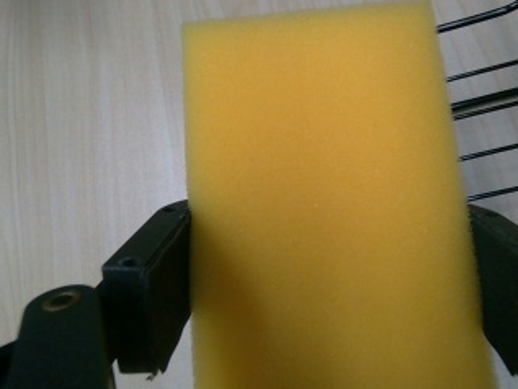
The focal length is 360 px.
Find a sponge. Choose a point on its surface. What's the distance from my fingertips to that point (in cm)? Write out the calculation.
Where the fingertips would meet: at (316, 215), depth ≈ 11.2 cm
Sponge: at (334, 277), depth ≈ 8.2 cm
Ahead = object depth - fingertip depth = 8.2 - 11.2 = -3.0 cm
Right of the fingertips ≈ 0.2 cm
Down from the fingertips ≈ 1.3 cm
Distance = sqrt(ahead^2 + right^2 + down^2) = sqrt((-3.0)^2 + 0.2^2 + 1.3^2) = 3.3 cm
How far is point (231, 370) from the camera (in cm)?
7.9
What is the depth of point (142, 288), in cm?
6.3
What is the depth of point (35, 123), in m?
0.23
